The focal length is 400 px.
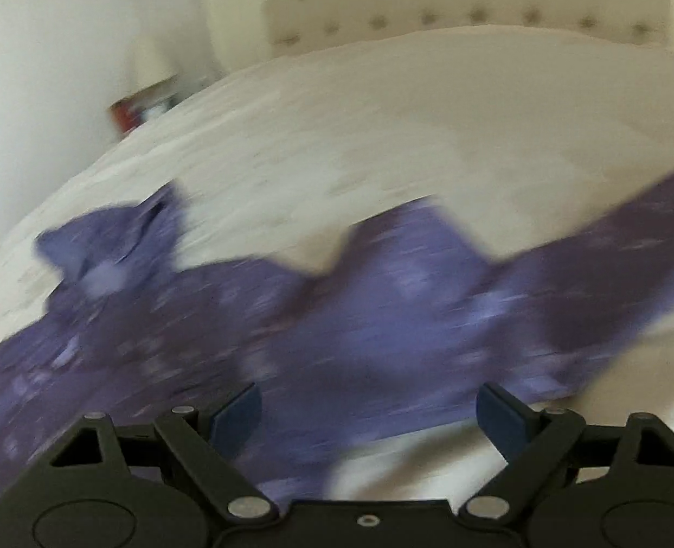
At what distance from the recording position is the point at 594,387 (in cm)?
18.6

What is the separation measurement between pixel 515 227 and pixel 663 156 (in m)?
0.270

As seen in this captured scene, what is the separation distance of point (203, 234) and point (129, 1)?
1.923 meters

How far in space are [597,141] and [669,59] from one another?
23.94 inches

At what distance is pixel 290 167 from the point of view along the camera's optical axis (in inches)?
22.79

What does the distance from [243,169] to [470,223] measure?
15.50 inches

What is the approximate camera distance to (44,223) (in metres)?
0.733

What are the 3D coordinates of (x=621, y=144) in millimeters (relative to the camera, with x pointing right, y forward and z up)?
(369, 419, 181)

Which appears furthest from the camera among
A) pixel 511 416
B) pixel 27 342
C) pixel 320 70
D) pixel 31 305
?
pixel 320 70

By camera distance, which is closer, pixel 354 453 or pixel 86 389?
pixel 354 453

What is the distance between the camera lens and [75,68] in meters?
1.404

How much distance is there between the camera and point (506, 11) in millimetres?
959

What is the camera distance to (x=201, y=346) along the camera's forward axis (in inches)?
12.12

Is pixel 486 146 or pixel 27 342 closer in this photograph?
pixel 27 342

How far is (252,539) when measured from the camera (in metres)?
0.049

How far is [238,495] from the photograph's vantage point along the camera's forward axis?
0.194ft

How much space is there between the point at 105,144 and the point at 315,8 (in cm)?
115.8

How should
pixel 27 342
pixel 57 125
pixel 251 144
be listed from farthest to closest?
pixel 57 125 > pixel 251 144 > pixel 27 342

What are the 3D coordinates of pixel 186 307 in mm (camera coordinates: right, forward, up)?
(-140, 357, -29)

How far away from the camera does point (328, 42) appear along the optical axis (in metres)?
1.271

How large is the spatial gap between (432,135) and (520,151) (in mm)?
136

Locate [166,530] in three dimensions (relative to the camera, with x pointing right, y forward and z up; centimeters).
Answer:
(-2.7, 4.8, -3.7)
